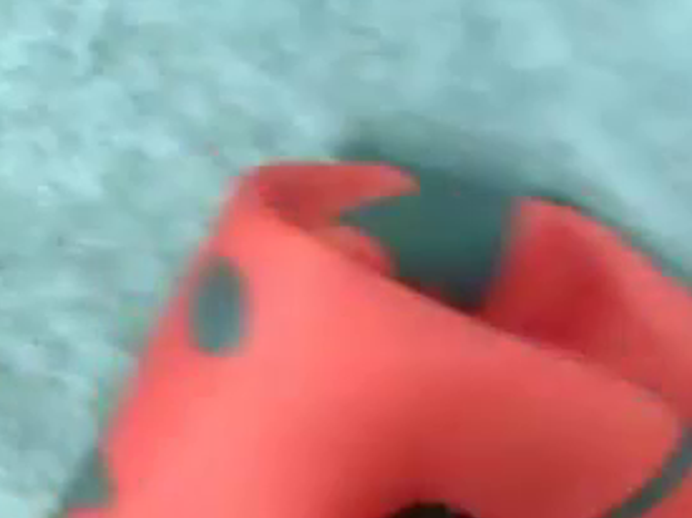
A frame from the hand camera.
range to the red shirt @ (328,484): 129mm.
depth at the point at (91,325): 143mm.
the point at (179,481) → the red shirt @ (328,484) length: 17mm.
